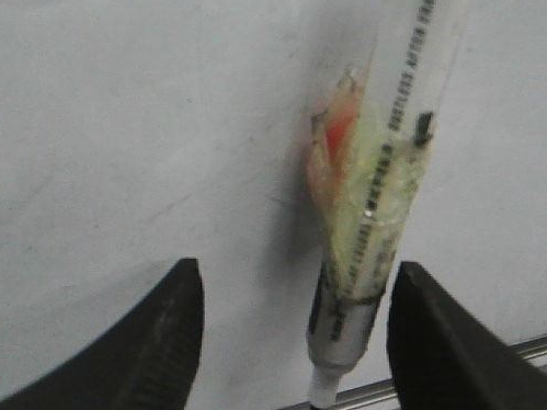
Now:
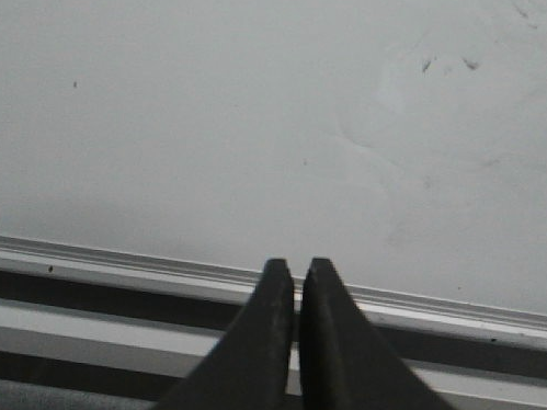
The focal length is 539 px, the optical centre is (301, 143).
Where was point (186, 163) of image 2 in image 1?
out of view
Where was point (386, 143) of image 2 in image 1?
out of view
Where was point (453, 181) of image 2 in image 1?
out of view
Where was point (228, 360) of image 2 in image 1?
on the gripper
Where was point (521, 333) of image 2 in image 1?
out of view
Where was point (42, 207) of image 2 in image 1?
out of view
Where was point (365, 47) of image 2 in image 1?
out of view
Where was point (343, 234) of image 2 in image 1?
out of view
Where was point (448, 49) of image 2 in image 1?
out of view
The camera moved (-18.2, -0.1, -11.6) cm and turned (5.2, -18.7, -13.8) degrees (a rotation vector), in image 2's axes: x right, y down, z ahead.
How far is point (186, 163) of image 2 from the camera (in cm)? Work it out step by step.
Same point in image 1: out of view, so can't triangulate
Estimated depth ≈ 24.6 cm
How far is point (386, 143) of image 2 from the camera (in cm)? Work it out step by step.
Same point in image 1: out of view, so can't triangulate
Estimated depth ≈ 23.6 cm
